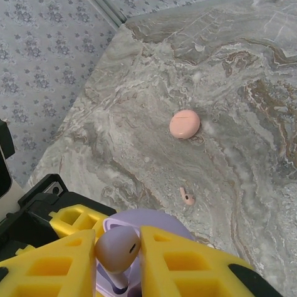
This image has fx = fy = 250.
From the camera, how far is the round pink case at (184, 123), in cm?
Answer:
38.2
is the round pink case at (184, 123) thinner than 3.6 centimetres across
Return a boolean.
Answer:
false
